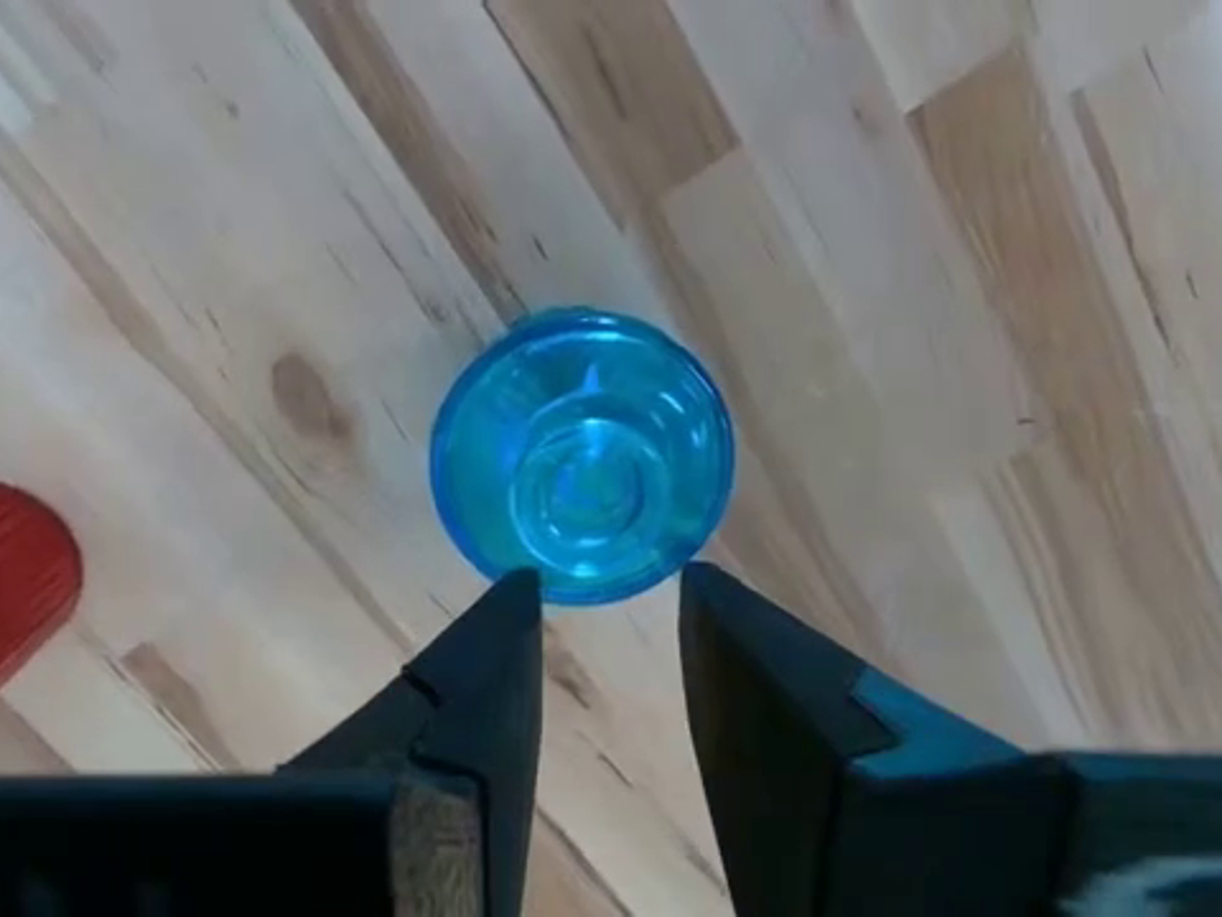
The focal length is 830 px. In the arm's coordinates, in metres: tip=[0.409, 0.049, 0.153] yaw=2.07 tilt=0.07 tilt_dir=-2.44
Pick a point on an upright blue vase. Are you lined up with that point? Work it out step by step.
Upright blue vase: pixel (579, 490)
Going straight down, the gripper lands at: (589, 456)
Gap right in the picture ≈ -0.002 m
Gap up in the picture ≈ -0.007 m
Picture right, in the arm's axes = (cos(yaw), sin(yaw)) = (cos(2.07), sin(2.07)) = (-0.479, 0.878)
Picture up, in the arm's axes = (-sin(yaw), cos(yaw)) = (-0.878, -0.479)
Move = gap right × picture right + gap up × picture up = -0.002 × (-0.479, 0.878) + (-0.007) × (-0.878, -0.479) = (0.007, 0.002) m
Goal = tip + move = (0.409, 0.049) + (0.007, 0.002) = (0.416, 0.051) m
Distance to move = √(0.007² + 0.002²) = 0.007 m
Lined up (within 0.02 m)? 0.007 < 0.02, so yes
